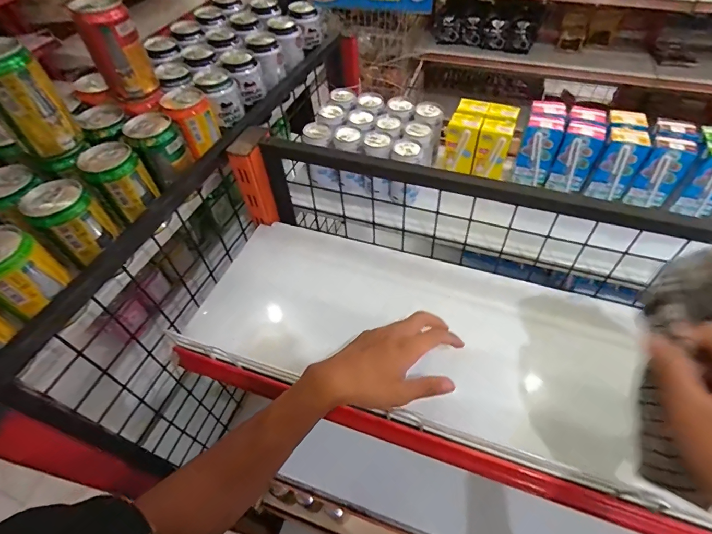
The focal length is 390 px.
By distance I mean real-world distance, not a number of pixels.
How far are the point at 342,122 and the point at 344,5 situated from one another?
931 millimetres

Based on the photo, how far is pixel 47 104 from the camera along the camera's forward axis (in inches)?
16.17

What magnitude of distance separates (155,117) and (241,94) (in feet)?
0.515

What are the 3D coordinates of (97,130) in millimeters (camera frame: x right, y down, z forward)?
(-328, -174, 501)

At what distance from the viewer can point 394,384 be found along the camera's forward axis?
1.301 ft

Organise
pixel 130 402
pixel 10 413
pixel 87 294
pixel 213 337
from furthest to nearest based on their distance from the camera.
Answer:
pixel 130 402 > pixel 213 337 > pixel 87 294 > pixel 10 413

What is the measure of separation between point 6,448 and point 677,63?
1937 millimetres

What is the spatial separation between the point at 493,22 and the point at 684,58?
705 millimetres

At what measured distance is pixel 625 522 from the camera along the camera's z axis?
0.389m

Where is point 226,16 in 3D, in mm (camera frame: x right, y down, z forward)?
(-251, -490, 754)

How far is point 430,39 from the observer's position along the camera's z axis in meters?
1.506

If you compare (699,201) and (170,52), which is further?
(170,52)

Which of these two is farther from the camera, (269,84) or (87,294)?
(269,84)

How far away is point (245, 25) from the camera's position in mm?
724

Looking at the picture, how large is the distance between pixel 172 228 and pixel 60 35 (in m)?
1.659

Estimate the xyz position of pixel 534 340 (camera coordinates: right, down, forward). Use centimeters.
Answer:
(23.5, 9.6, 50.0)

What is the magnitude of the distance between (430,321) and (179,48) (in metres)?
0.638

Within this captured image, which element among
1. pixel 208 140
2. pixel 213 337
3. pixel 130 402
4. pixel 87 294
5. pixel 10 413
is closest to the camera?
pixel 10 413

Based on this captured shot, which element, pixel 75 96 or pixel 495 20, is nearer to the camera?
pixel 75 96

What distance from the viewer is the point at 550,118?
0.582 metres

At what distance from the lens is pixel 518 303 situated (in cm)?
53.8

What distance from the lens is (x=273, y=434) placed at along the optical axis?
1.249 feet

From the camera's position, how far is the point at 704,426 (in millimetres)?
245
